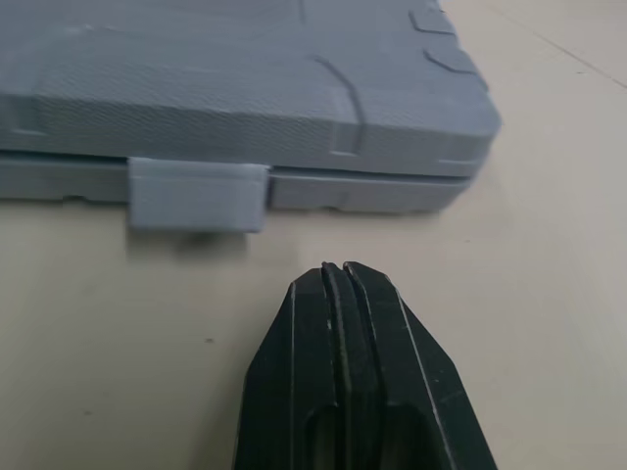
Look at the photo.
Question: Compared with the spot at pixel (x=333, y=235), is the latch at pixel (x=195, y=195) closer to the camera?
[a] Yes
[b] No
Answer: a

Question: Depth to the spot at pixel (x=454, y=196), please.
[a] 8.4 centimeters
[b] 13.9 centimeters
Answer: b

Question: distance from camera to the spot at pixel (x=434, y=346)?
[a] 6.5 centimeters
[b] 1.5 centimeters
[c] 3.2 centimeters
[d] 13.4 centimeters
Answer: a

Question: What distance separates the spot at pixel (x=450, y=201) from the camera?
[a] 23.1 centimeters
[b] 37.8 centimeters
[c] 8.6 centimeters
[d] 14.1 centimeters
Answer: d

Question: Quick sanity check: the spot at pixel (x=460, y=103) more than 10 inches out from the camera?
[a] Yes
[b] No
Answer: b

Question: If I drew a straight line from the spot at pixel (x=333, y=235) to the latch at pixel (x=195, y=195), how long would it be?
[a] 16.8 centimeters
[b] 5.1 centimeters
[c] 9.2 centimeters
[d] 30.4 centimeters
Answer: b

